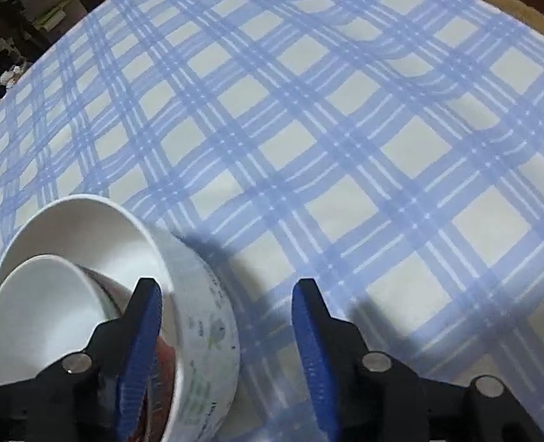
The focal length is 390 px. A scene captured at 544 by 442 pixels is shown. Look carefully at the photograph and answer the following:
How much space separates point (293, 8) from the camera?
0.910 ft

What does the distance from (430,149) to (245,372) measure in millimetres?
142

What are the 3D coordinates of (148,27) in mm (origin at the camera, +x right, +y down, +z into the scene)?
(-121, -193, 340)

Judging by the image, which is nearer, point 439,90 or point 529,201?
point 529,201

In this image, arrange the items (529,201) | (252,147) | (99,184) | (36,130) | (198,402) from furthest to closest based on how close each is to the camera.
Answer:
1. (36,130)
2. (99,184)
3. (252,147)
4. (529,201)
5. (198,402)

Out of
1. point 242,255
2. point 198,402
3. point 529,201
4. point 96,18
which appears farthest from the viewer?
point 96,18

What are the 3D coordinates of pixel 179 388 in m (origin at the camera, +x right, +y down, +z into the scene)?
(-0.029, 0.056, 0.119)

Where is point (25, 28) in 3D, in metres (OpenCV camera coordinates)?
(-0.870, -0.684, 1.056)

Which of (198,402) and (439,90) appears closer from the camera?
(198,402)

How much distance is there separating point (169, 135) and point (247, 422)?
190 millimetres

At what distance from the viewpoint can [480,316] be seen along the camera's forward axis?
14.6 centimetres

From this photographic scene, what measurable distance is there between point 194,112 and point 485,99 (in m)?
0.190

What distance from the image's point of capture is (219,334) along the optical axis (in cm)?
15.7

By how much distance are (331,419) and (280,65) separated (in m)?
0.228

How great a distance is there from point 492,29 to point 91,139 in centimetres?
32.2

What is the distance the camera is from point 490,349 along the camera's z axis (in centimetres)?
13.9

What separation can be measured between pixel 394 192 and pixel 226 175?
9.7cm

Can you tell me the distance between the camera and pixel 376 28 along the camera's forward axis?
246mm

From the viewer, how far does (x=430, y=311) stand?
15.5cm

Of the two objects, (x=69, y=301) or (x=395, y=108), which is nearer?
(x=69, y=301)

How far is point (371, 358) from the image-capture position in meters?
0.083

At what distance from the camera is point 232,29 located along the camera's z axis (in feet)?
0.937

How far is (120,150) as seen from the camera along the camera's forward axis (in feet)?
0.900
